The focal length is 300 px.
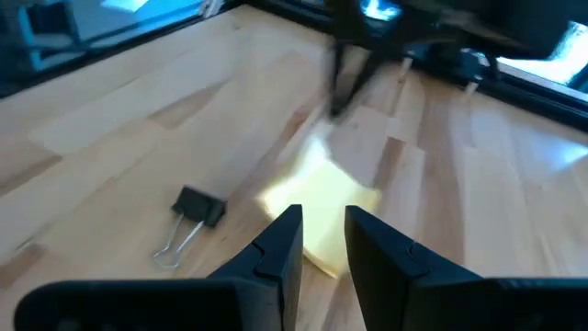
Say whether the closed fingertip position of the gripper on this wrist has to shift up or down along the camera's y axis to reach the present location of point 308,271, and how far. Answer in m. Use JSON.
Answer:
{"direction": "down", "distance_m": 0.052}

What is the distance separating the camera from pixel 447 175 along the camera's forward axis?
1.003 feet

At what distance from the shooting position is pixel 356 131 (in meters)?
0.328

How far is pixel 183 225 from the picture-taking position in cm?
20.4

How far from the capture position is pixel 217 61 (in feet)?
1.229

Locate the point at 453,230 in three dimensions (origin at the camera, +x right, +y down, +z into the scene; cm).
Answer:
(13.1, 5.5, 25.3)

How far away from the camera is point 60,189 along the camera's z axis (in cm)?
20.4

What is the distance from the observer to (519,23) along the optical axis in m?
0.138

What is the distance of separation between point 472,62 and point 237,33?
1.223 feet

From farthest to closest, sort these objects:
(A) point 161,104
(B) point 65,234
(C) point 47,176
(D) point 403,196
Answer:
1. (A) point 161,104
2. (D) point 403,196
3. (C) point 47,176
4. (B) point 65,234

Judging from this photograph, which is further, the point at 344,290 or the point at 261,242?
the point at 344,290

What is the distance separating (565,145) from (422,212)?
0.987 ft

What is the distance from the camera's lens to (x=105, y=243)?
18.5 centimetres

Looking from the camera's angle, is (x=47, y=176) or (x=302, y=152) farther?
(x=302, y=152)

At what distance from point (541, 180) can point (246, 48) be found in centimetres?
40.0

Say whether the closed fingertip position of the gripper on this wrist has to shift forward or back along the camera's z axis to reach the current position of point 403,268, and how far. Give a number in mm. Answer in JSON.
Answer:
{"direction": "back", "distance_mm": 47}

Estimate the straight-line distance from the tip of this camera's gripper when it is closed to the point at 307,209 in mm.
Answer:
129

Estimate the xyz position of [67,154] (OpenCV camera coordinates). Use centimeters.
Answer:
(-17.8, -0.9, 22.6)

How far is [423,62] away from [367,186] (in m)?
0.309

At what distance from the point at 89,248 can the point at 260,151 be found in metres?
0.146

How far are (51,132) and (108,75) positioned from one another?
9.5cm

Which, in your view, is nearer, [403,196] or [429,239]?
[429,239]

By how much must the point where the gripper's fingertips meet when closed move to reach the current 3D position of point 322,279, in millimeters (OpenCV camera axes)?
(4, 57, 89)

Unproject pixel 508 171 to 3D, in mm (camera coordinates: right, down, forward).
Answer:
(234, 6, 332)

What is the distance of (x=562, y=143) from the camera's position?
40.6cm

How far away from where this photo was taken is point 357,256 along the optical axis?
0.291 ft

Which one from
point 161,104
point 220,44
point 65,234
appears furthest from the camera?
point 220,44
